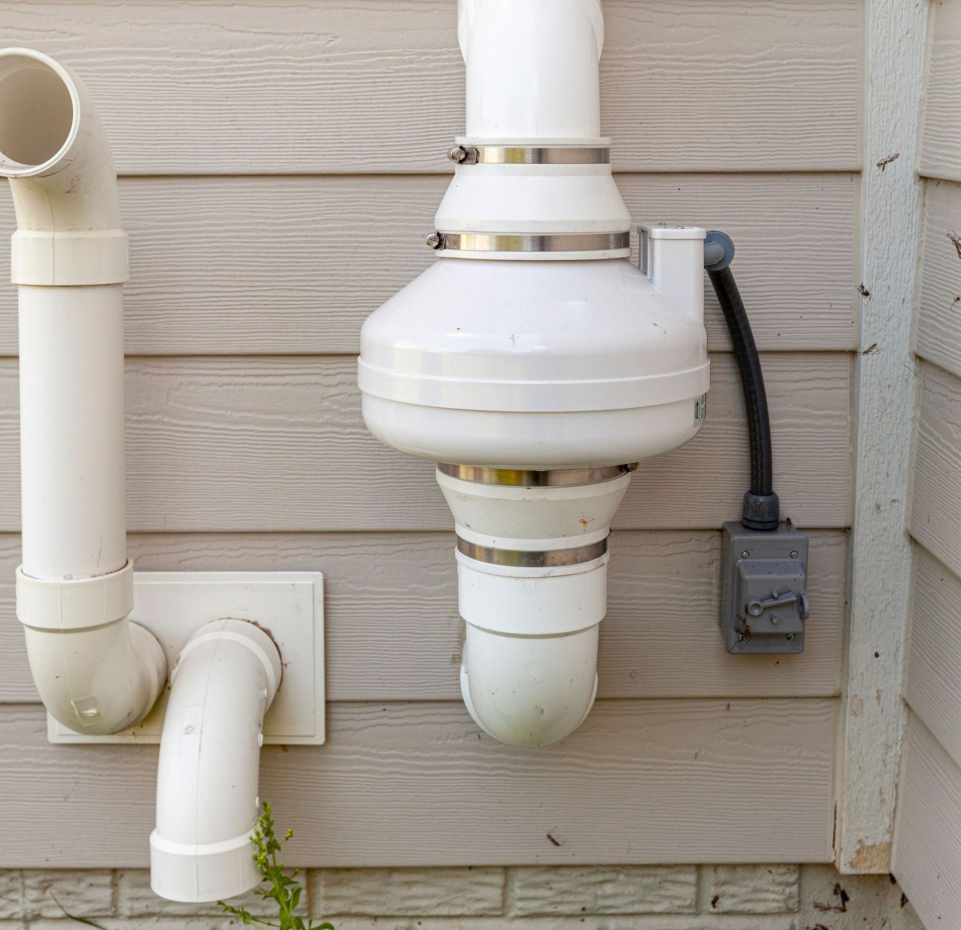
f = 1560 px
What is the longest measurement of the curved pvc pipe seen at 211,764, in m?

Roughly 0.24 m

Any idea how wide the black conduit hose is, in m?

Roughly 0.02 m

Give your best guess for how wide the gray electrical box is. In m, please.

Roughly 0.08 m

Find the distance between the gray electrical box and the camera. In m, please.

Roughly 1.42 m

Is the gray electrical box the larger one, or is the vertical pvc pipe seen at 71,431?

The vertical pvc pipe

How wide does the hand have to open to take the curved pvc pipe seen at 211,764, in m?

Roughly 0.08 m

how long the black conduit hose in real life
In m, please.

Roughly 0.27 m

